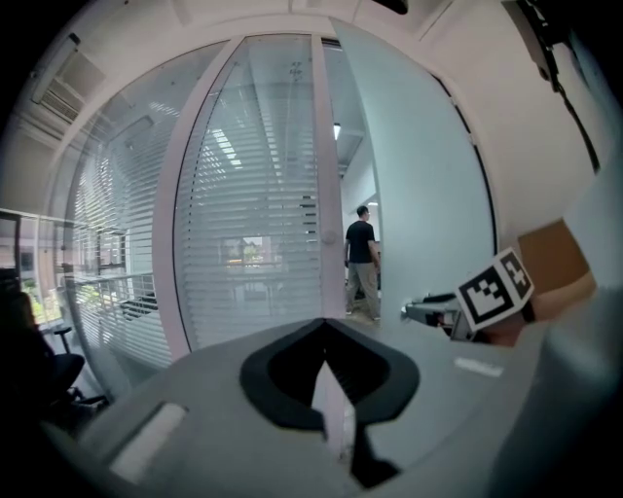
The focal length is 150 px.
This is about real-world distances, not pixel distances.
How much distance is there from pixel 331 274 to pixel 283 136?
36.2 cm

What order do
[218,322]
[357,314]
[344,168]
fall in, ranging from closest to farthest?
[218,322], [357,314], [344,168]

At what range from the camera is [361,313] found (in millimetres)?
2300

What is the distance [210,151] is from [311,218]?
1.069ft

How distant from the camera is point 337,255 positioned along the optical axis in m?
0.320

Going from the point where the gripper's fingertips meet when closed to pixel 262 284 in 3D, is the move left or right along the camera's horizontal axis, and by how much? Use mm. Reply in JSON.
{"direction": "left", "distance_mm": 125}

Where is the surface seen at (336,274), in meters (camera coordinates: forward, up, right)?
(0.318, -0.063, 0.046)

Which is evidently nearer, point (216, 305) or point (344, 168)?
point (216, 305)

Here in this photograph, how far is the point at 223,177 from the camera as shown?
0.978 ft

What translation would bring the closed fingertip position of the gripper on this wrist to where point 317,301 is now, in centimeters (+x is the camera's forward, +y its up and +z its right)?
(20.6, -7.0, -0.3)

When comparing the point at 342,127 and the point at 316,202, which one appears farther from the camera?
the point at 342,127

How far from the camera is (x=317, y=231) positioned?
1.050 ft

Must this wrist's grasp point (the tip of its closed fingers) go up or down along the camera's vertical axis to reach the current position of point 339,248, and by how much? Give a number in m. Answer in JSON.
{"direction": "up", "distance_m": 0.049}

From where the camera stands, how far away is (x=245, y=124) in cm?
30.6

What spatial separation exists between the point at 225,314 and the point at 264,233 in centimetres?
21.3

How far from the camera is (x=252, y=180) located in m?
0.307

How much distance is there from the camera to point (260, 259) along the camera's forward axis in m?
0.306

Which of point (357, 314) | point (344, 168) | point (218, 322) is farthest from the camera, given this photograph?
point (344, 168)

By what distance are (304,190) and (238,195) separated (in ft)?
0.503

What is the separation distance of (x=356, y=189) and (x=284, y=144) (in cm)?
333.2

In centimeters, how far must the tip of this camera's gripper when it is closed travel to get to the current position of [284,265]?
21.5

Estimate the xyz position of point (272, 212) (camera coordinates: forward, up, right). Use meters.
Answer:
(0.311, 0.075, -0.096)

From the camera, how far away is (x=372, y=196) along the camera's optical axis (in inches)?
106.66

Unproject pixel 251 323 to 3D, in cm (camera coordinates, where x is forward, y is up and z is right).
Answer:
(30.0, -17.9, -14.8)

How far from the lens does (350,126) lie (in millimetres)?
2368

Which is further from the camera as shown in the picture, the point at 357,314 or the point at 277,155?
the point at 357,314

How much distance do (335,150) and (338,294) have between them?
35.0cm
